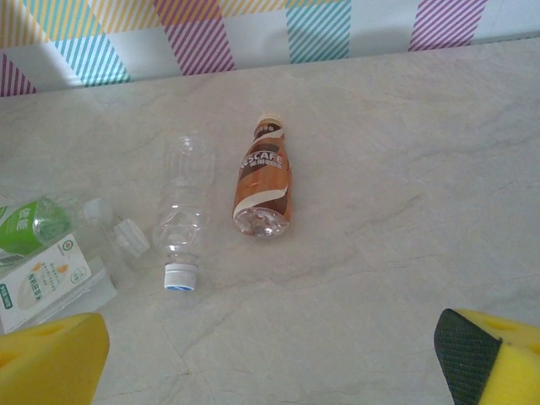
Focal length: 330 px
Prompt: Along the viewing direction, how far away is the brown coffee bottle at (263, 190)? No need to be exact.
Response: 319 mm.

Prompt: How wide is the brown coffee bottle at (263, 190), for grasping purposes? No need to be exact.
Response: 55 mm.

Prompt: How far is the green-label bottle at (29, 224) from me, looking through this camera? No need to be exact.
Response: 349 mm.

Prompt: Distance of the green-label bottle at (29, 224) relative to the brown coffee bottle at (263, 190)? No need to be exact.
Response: 253 mm.

